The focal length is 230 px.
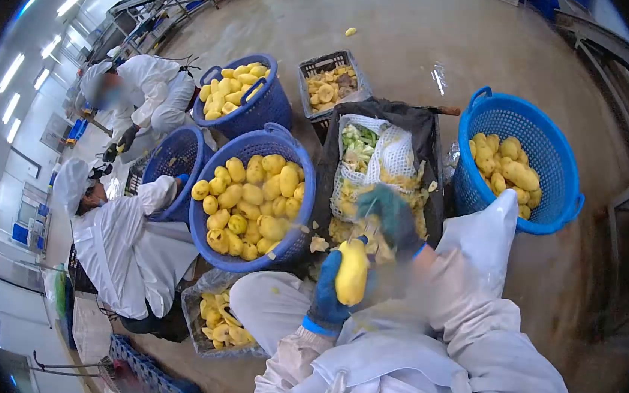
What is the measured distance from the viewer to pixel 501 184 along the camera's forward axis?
1.750 ft

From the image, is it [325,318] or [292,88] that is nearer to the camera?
[325,318]

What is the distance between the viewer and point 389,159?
67.3 cm

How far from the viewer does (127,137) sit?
89.3 cm

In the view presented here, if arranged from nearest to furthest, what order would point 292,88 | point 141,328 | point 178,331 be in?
point 141,328 < point 178,331 < point 292,88

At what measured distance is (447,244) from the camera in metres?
0.404

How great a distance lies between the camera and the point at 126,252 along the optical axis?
2.068ft

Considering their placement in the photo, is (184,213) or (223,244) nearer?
(223,244)

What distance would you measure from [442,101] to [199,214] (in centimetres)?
122.0

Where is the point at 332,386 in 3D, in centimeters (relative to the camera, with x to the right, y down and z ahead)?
(2.0, 23.2, 21.0)

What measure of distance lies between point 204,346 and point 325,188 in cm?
76.2

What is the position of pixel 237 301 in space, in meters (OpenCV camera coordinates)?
(-0.172, 0.228, 0.450)

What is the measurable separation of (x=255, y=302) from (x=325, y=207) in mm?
374

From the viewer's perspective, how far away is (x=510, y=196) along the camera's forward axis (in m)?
0.337

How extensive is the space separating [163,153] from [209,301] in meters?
0.736

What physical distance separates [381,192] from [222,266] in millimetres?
475

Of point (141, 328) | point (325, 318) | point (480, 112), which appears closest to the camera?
point (325, 318)

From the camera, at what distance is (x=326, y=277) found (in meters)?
0.357

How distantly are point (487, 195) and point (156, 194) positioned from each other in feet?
3.530

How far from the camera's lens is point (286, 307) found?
0.451 meters

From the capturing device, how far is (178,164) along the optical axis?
1.068 m

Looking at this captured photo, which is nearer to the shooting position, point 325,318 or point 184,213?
point 325,318

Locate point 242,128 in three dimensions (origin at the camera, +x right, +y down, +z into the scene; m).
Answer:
(-0.319, -0.301, 0.962)
